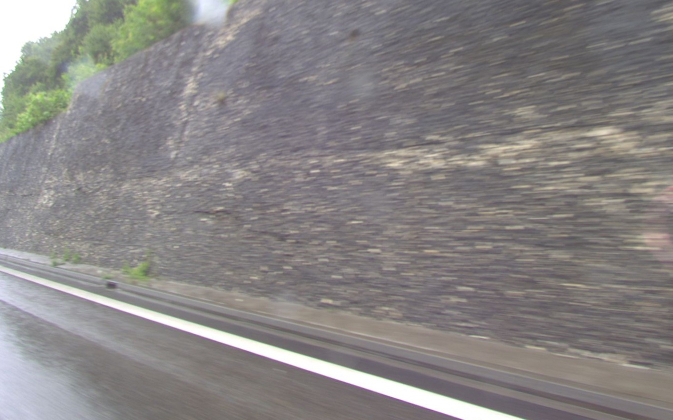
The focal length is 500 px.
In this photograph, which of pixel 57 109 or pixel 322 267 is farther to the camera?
pixel 57 109

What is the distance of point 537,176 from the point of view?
5.34 metres

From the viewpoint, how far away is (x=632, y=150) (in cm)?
482

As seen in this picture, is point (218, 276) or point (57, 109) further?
point (57, 109)

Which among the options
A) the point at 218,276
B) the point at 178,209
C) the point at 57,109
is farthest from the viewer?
the point at 57,109

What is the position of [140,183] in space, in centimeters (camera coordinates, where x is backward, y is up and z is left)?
(-1209, 64, 478)

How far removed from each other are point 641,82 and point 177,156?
9.03m

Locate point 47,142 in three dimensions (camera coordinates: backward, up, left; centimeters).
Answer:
(-1946, 261, 1138)

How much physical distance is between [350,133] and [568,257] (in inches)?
140

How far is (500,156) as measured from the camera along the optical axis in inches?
224

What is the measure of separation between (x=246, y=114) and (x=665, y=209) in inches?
282

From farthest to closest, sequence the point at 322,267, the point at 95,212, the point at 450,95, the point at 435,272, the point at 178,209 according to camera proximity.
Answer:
the point at 95,212 > the point at 178,209 > the point at 322,267 > the point at 450,95 > the point at 435,272

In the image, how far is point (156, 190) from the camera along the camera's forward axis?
37.0 ft

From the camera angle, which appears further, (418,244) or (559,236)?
(418,244)

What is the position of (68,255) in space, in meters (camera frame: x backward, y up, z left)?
(-13.98, -1.25, 7.57)

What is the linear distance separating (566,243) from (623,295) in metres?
0.68

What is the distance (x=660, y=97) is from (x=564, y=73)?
3.17 feet

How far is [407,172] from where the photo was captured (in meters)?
6.54

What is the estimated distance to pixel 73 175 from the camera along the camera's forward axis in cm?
1570

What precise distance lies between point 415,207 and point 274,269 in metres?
2.66

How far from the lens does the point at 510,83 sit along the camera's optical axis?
5860mm

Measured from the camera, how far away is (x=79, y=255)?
13417mm

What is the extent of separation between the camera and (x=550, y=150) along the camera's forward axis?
530 cm
